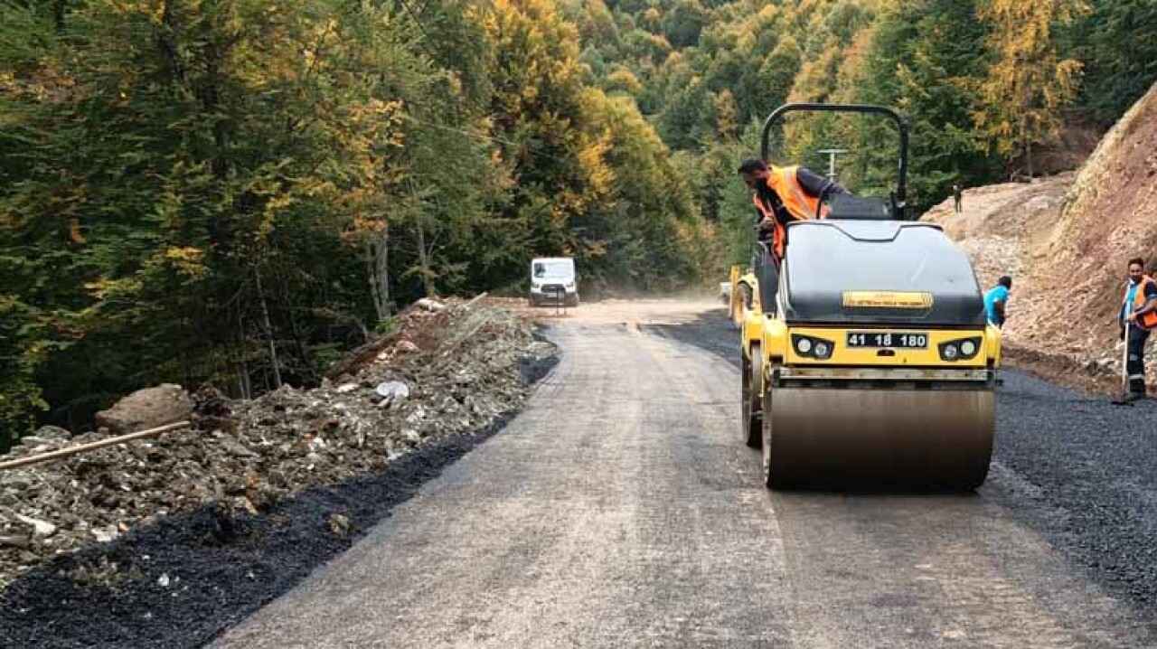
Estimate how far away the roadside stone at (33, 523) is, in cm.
591.0
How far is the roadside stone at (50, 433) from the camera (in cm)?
941.4
